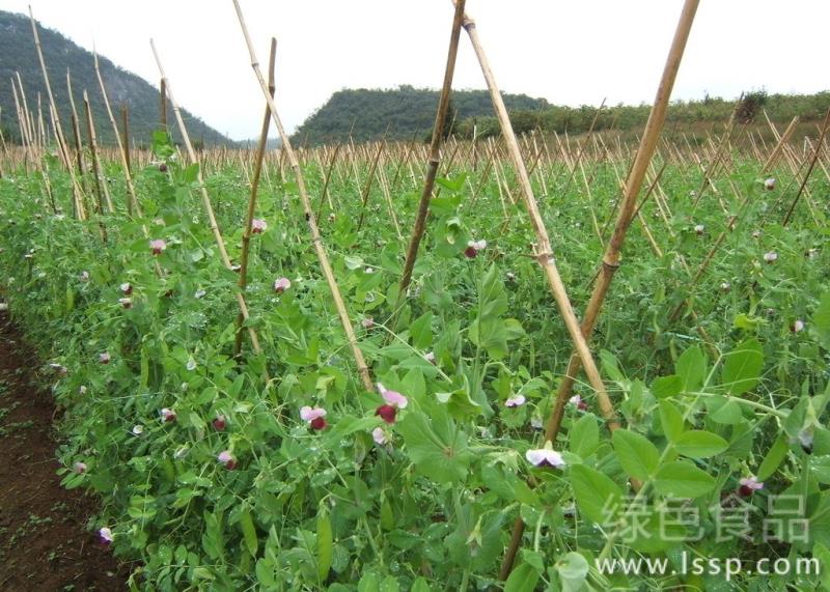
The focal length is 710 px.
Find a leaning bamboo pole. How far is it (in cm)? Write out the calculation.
Position in the image: (252, 196)
Endpoints: (233, 355), (274, 40)
Span in the image = √((274 - 233)² + (355 - 40)²) = 318 px
True span ≈ 134.1 cm
Depth = focal length · true span / span in the image = 710 · 134.1 / 318 = 299.4 cm
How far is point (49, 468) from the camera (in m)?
4.286
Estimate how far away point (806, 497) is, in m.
1.618
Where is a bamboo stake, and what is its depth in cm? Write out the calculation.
Position in the image: (542, 234)
Endpoints: (467, 19), (612, 425)
Span in the image = √((612 - 467)² + (425 - 19)²) = 431 px
True span ≈ 111.5 cm
Depth = focal length · true span / span in the image = 710 · 111.5 / 431 = 183.7 cm
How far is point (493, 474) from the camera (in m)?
1.636
